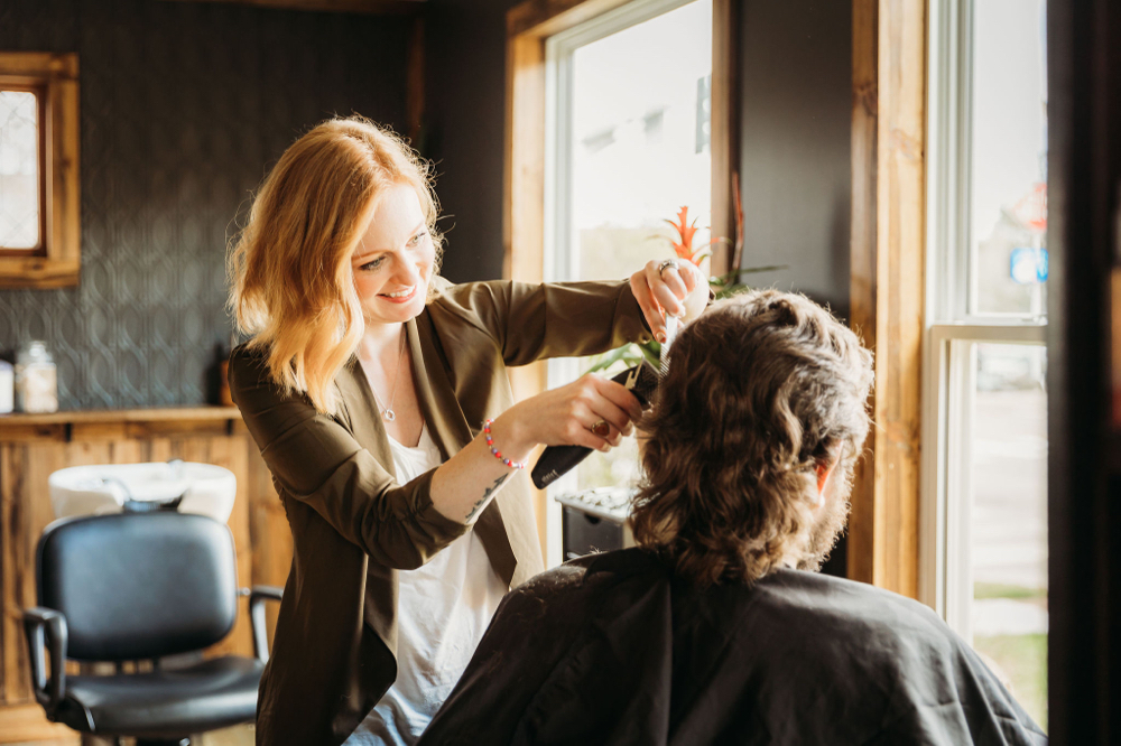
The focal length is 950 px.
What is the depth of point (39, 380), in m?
3.740
